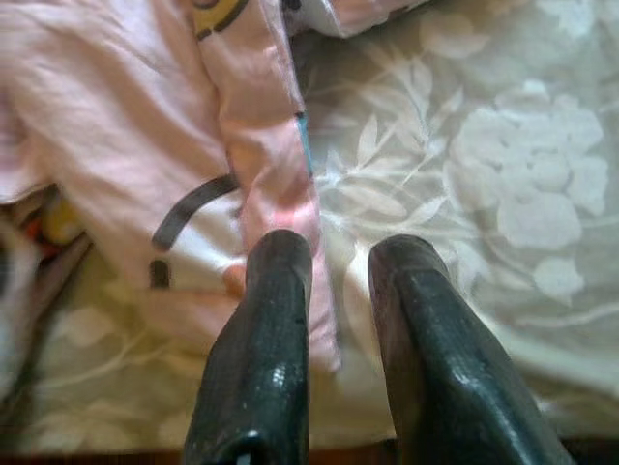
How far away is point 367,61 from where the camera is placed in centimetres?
28.1

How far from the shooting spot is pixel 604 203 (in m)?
0.253

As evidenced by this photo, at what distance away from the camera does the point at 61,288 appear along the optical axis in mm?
251

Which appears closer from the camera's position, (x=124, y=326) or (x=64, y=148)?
(x=64, y=148)

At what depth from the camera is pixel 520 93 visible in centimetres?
27.4

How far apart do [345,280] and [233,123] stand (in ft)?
0.370

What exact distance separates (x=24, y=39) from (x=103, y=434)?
0.247 metres

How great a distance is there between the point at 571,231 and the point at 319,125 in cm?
18.2

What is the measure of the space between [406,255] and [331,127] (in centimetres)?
20.5

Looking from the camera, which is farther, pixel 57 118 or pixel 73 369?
pixel 73 369

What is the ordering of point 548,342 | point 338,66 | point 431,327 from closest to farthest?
point 431,327 → point 548,342 → point 338,66

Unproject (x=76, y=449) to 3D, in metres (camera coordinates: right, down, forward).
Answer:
(-0.160, 0.148, 0.265)

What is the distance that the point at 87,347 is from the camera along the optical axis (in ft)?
0.828

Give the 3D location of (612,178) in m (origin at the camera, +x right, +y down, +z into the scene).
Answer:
(0.203, -0.037, 0.256)

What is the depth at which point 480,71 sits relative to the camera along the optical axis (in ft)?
0.917

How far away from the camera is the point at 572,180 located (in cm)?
25.8

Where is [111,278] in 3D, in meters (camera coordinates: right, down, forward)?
(-0.126, 0.028, 0.247)

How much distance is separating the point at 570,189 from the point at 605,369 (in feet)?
0.378

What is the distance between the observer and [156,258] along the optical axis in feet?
0.678

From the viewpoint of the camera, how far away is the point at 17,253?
22.3 cm

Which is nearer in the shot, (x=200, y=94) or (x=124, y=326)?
(x=200, y=94)

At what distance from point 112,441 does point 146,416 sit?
0.111 feet

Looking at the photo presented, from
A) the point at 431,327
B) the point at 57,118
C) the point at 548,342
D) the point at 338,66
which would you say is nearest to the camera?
the point at 431,327
